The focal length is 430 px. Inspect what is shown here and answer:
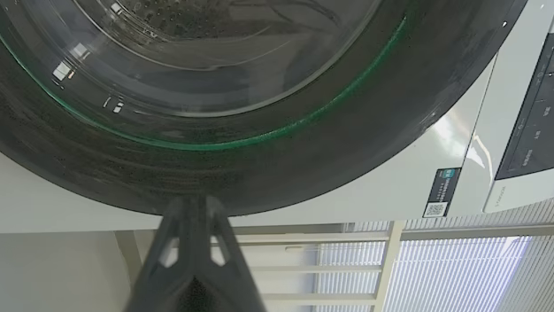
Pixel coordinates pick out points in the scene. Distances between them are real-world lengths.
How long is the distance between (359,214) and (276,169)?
0.455 feet

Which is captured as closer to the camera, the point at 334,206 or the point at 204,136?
the point at 204,136

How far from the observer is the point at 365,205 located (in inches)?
19.42

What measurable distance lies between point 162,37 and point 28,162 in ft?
0.568

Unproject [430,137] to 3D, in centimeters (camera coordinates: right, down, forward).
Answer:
(14.7, -1.7, 44.9)

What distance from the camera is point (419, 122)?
0.383m

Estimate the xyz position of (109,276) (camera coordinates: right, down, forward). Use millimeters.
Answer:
(-599, 439, 1468)

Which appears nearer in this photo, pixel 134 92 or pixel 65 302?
pixel 134 92

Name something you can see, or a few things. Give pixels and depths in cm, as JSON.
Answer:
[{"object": "door", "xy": [458, 49], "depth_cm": 35.0}]

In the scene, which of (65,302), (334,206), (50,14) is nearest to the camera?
(50,14)

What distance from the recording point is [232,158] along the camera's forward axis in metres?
0.398

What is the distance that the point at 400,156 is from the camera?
18.05 inches

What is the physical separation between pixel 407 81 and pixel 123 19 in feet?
0.818

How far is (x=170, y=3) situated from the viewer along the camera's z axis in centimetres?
37.2

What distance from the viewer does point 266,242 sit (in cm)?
182.2

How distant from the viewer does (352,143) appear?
0.393 metres

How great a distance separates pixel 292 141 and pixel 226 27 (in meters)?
0.117

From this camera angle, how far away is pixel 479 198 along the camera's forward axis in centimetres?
50.9
